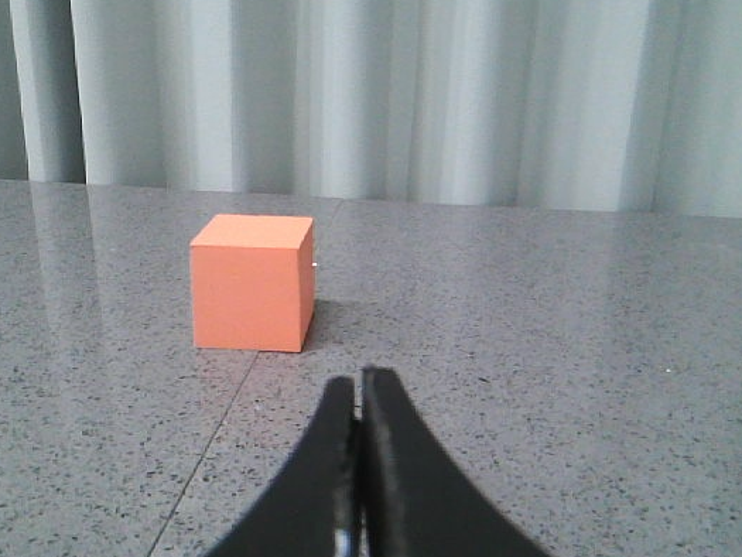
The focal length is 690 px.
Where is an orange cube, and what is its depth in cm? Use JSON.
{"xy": [252, 260], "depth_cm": 37.8}
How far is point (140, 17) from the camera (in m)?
0.706
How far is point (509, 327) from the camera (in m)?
0.426
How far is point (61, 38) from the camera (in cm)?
72.3
